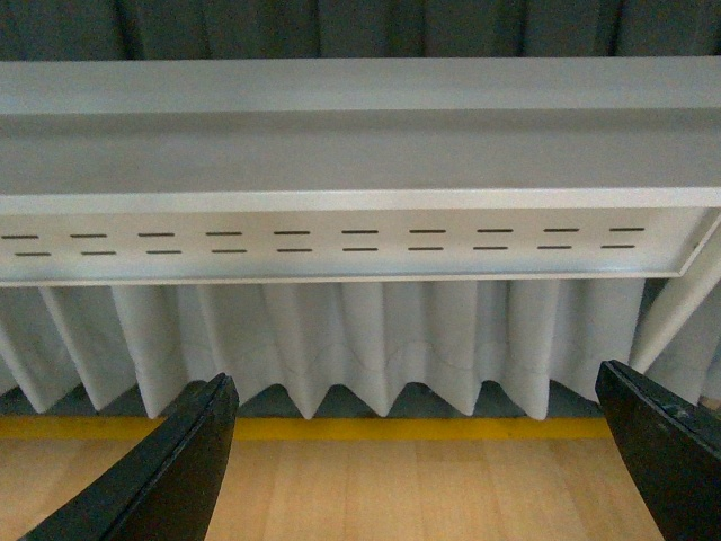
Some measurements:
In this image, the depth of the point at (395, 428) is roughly 79.9 centimeters.
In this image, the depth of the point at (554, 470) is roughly 73.1 centimeters.
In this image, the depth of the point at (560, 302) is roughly 72.2 centimeters.
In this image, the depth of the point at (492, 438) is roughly 77.9 centimeters.
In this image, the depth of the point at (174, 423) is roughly 8.1 centimeters.
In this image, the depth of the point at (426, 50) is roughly 56.9 centimeters.
